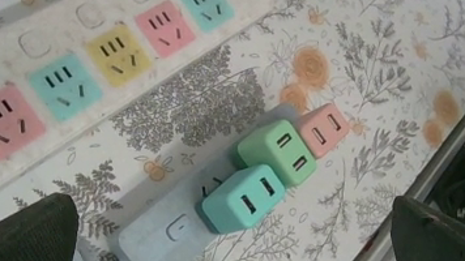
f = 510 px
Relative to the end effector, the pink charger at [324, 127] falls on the right.
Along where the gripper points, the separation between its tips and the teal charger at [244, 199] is 0.09 metres.
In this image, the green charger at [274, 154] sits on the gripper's right.
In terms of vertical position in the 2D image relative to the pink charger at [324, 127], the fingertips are further down.
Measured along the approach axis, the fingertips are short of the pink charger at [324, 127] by 0.15 metres.
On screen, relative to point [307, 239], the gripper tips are higher.
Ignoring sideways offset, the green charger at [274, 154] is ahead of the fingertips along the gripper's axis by 0.12 metres.
